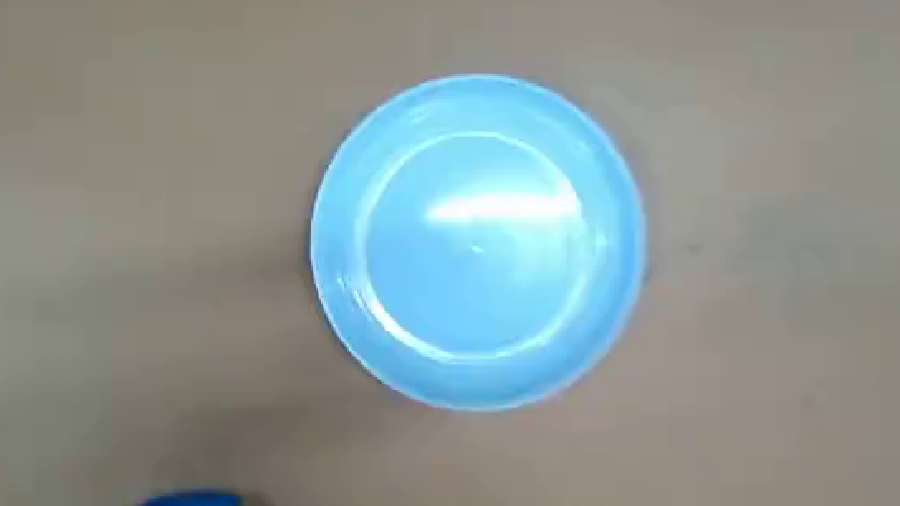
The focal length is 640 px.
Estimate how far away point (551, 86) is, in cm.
38.7
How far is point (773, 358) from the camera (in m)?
0.425
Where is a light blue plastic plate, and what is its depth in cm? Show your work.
Position in the image: (477, 232)
Opposite edges: (311, 243), (644, 243)
Size in pixels = 644 - 311 = 333 px
True size ≈ 19.6 cm
Distance from the camera = focal length * true size / size in pixels = 640 * 19.6 / 333 = 37.7 cm
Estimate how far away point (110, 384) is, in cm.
39.8
